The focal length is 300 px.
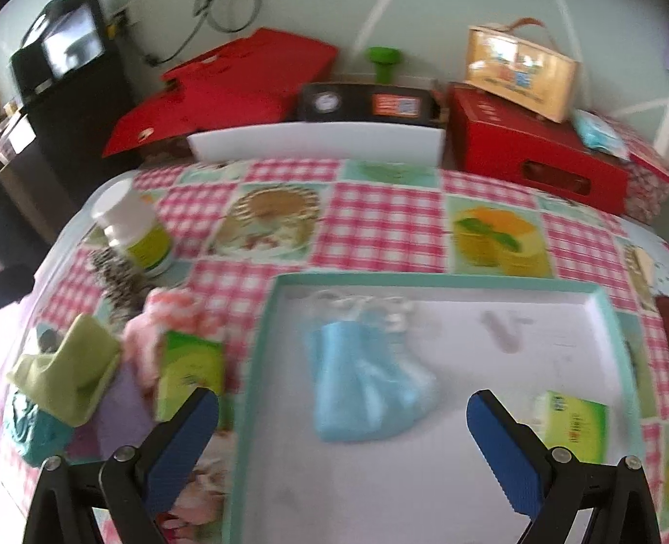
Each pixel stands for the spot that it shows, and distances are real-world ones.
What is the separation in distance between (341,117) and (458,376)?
1.142ft

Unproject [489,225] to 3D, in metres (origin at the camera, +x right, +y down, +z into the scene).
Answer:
(0.159, -0.051, 0.277)

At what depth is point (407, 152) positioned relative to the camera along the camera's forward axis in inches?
14.99

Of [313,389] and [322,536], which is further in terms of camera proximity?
[313,389]

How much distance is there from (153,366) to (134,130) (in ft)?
1.958

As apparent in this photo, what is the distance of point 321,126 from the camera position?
383 millimetres

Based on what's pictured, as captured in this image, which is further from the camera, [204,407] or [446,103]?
[446,103]

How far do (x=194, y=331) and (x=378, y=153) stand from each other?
1.066ft

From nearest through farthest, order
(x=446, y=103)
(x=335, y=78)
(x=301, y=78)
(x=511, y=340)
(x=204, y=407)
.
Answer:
(x=204, y=407) < (x=511, y=340) < (x=301, y=78) < (x=446, y=103) < (x=335, y=78)

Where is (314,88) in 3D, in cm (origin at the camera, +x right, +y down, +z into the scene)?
(-2.8, -25.2, 35.2)

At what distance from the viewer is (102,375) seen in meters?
0.166

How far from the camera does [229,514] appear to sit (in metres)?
0.121

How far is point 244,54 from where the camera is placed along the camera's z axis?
42.0cm

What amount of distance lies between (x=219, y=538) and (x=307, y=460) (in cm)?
9.2

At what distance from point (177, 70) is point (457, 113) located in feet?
1.633

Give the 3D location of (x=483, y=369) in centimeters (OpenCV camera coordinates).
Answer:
(10.8, 6.8, 18.8)

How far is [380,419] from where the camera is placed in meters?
0.159

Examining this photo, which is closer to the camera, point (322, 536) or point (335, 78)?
point (322, 536)

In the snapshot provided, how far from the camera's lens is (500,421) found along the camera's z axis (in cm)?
7.4

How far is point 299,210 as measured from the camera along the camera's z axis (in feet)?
1.023

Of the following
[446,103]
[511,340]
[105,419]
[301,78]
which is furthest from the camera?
[446,103]

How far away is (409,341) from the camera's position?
208 mm

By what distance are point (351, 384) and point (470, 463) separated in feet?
0.318
